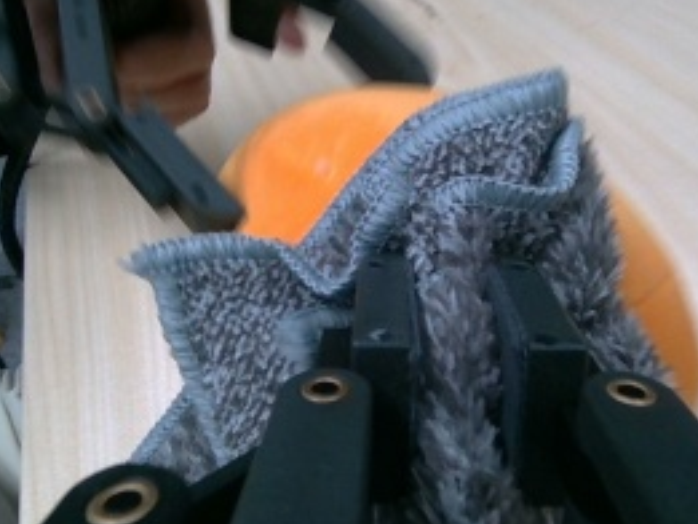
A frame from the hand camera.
> Find the depth of the surface at (201,372).
a) 25 millimetres
b) 13 millimetres
c) 49 millimetres
d) 95 millimetres
d
> What is the depth value of the surface at (193,298)?
a) 49 millimetres
b) 95 millimetres
c) 26 millimetres
d) 182 millimetres
b
> What distance separates the surface at (290,346) from the camera?
a) 92 millimetres
b) 154 millimetres
a
